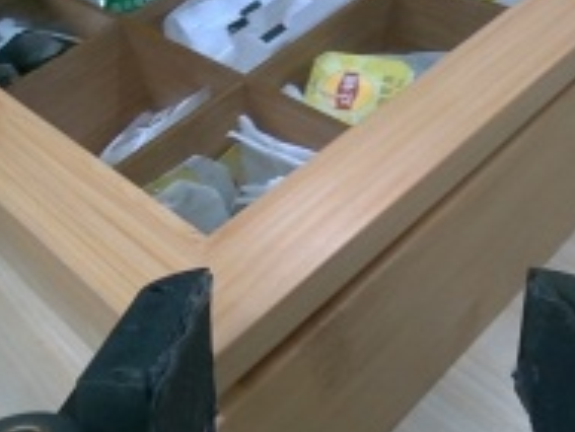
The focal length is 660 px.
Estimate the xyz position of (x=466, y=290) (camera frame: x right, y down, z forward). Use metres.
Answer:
(0.051, 0.021, 0.186)

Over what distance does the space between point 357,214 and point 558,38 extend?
7.6 centimetres

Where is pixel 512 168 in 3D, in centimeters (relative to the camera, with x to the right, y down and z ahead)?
(5.8, -1.2, 17.1)

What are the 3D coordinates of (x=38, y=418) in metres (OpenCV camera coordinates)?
(-0.026, 0.021, 0.068)

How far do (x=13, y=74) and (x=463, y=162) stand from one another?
168 millimetres

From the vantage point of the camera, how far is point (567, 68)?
0.542 feet

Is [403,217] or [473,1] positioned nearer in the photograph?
[403,217]

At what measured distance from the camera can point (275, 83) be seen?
20.9 cm

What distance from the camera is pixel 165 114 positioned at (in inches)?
9.29

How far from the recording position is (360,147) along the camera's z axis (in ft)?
0.492

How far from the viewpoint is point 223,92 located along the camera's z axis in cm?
19.9

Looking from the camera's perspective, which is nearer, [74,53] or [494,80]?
[494,80]

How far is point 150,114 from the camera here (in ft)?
0.865

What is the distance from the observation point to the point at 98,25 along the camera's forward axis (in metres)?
0.256

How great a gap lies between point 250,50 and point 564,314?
15.9 cm

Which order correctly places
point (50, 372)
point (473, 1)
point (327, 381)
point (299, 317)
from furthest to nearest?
point (50, 372), point (473, 1), point (327, 381), point (299, 317)

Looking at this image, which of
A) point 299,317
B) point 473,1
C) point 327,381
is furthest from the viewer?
point 473,1

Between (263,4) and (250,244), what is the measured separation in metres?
0.154

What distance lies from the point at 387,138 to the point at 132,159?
7.5cm

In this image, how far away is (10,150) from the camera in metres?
0.170

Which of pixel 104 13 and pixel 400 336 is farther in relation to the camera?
pixel 104 13

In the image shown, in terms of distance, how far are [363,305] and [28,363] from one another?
0.489 ft

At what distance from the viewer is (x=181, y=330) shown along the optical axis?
8.1 centimetres
